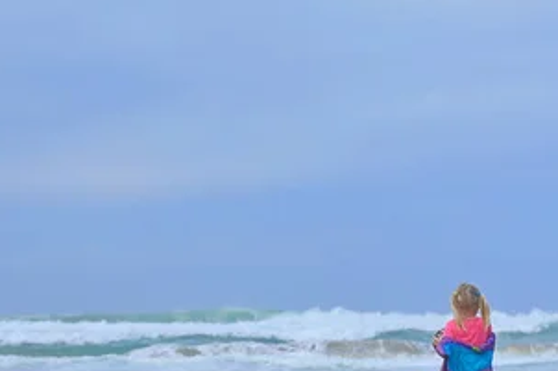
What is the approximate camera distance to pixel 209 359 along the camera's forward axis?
25.3 meters

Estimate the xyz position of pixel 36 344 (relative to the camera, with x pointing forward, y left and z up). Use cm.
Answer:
(3057, 564, -369)

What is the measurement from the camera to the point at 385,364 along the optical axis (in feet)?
75.6

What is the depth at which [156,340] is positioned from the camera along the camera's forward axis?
30946 mm

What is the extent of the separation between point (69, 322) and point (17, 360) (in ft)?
45.6

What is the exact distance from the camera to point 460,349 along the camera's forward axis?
7021 mm

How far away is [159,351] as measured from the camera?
26.9 m

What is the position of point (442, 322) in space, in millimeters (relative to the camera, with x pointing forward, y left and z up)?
(35703, -4439, -3712)

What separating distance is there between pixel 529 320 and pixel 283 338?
8321mm

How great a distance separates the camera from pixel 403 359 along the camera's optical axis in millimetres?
25454

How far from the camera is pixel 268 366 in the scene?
23083 mm

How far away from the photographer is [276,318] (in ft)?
127

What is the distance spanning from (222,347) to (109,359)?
2.78 meters

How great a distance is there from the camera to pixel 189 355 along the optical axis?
2660 cm

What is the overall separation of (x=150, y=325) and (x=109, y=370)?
1413cm

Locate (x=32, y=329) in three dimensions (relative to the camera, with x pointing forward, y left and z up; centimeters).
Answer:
(3404, 638, -373)
